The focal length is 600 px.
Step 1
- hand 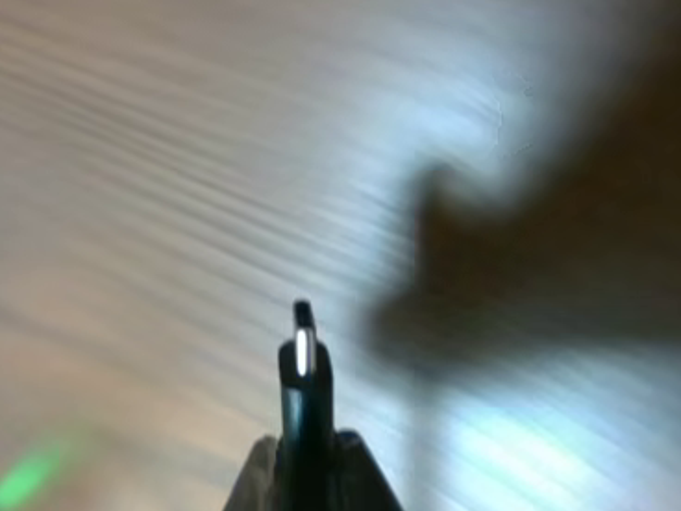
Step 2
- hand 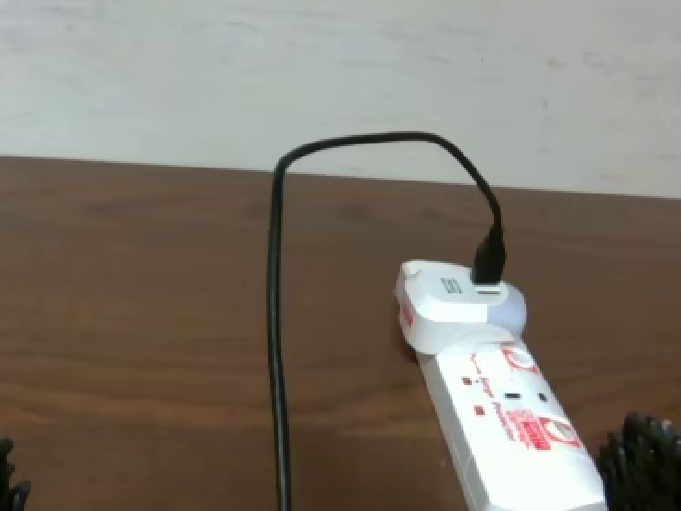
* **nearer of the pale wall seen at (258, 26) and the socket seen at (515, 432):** the socket
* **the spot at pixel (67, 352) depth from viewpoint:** 341 mm
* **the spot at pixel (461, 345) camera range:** 347 mm
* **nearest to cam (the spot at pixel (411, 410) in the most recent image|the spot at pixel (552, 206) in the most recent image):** the spot at pixel (411, 410) in the most recent image
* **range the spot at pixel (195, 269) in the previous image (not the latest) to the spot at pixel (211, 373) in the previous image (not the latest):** 27 mm
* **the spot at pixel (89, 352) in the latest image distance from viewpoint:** 343 mm
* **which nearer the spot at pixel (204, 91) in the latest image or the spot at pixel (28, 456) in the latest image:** the spot at pixel (28, 456) in the latest image
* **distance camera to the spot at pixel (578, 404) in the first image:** 91 mm
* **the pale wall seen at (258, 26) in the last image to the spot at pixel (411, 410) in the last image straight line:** 382 mm
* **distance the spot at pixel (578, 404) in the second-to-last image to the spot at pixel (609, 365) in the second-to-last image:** 9 mm
